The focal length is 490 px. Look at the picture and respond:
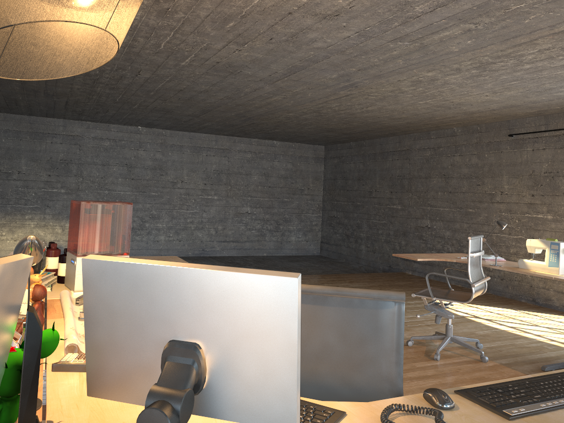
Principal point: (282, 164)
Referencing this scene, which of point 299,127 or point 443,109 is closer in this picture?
point 443,109

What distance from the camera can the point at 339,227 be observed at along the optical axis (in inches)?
426

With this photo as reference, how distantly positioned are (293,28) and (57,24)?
2.25 metres

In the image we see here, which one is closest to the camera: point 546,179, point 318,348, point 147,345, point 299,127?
point 147,345

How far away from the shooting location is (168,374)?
0.95 metres

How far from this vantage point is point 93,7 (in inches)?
52.2

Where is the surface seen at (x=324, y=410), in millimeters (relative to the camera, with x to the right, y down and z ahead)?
(106, 614, 1212)

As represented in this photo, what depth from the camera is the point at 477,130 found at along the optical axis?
7.50 metres

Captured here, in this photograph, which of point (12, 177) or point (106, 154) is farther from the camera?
point (106, 154)

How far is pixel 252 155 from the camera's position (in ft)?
35.6

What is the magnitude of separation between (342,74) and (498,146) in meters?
3.47

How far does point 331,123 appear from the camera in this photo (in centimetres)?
812

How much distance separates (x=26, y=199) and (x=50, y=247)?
267 inches

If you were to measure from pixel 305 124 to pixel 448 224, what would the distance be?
287cm

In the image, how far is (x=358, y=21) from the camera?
3400 mm

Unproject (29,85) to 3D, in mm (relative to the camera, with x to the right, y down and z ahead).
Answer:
(-3194, -1001, 6148)

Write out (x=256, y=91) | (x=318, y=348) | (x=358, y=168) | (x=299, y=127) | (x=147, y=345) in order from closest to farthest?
(x=147, y=345) < (x=318, y=348) < (x=256, y=91) < (x=299, y=127) < (x=358, y=168)

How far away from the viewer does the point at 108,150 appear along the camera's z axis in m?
9.52

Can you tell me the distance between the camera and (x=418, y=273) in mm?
8448

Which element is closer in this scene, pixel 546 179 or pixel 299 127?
pixel 546 179

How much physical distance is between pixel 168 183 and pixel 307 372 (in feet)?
29.3

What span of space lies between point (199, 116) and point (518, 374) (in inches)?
231

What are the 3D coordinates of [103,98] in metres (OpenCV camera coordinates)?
(-2.51, -0.92, 6.86)
